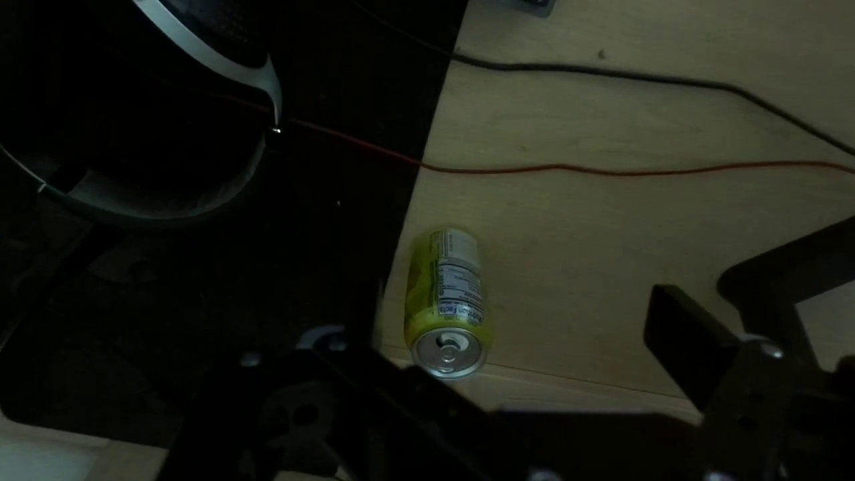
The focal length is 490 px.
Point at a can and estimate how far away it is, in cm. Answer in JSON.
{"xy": [447, 293], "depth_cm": 35.5}
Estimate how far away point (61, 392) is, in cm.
56.1
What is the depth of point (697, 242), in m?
0.431
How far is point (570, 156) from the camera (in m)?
0.390
